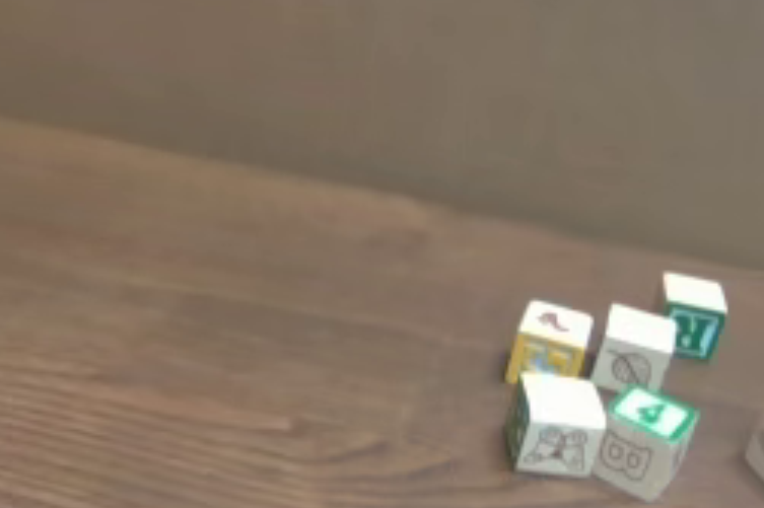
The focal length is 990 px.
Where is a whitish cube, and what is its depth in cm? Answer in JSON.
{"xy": [652, 421], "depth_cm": 38.8}
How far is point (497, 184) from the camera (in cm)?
62.9
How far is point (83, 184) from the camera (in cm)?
58.9
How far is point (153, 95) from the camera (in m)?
0.66
